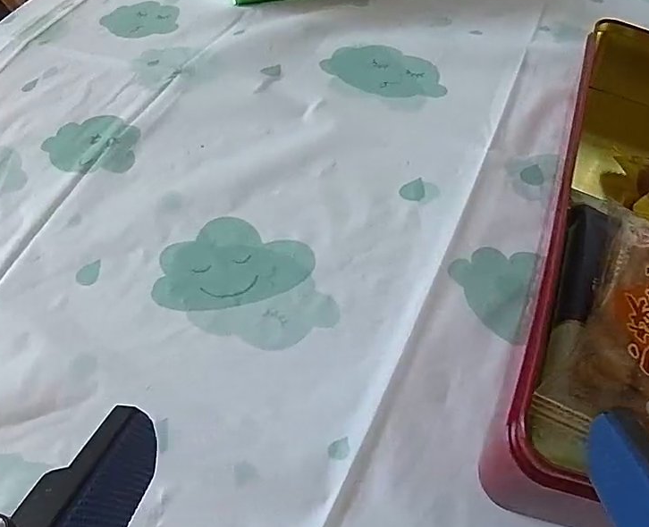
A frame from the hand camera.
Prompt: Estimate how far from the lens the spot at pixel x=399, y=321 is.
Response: The spot at pixel x=399, y=321 sits about 207 millimeters away.

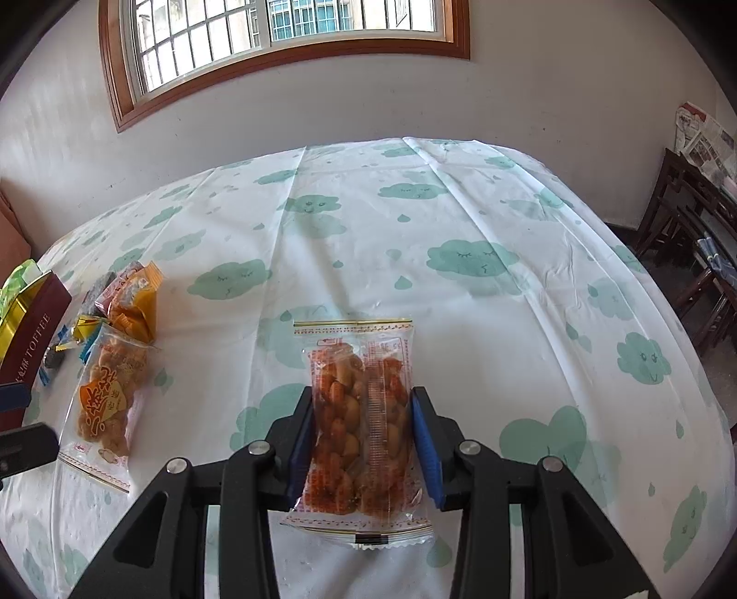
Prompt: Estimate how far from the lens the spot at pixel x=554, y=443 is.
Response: The spot at pixel x=554, y=443 sits about 105 millimeters away.

